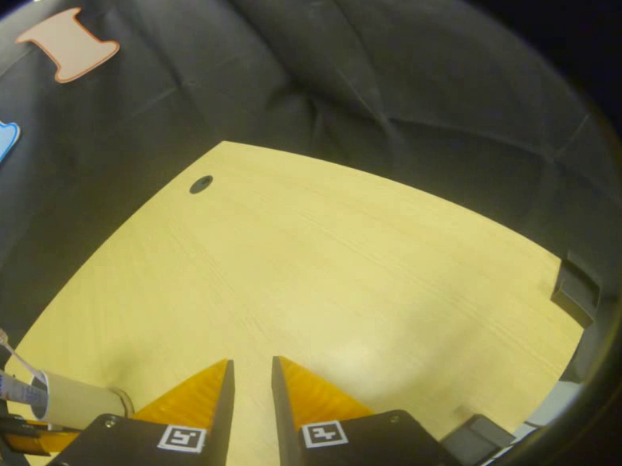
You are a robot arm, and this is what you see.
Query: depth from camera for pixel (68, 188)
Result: ~389 mm
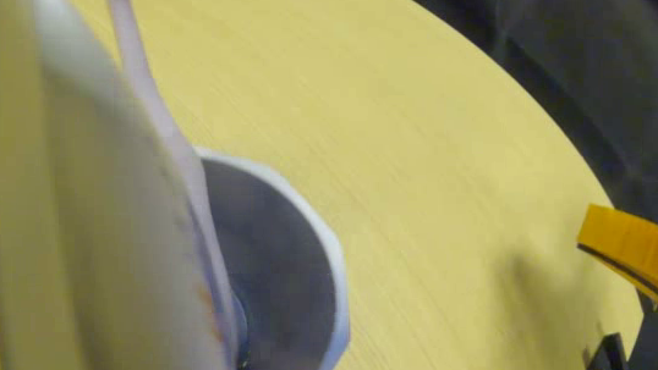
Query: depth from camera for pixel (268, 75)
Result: ~356 mm
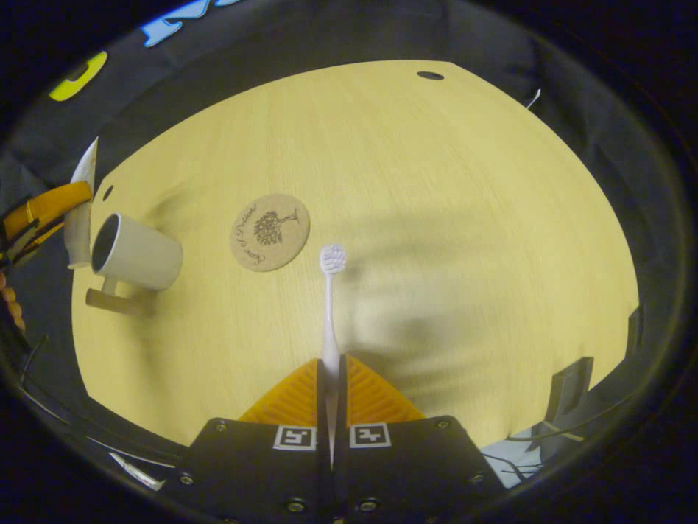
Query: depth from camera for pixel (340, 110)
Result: ~324 mm
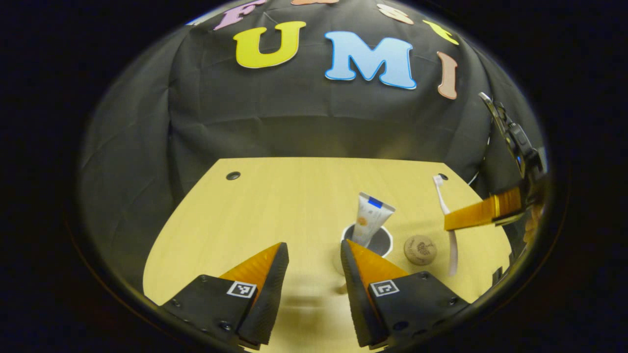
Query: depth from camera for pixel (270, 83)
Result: ~584 mm
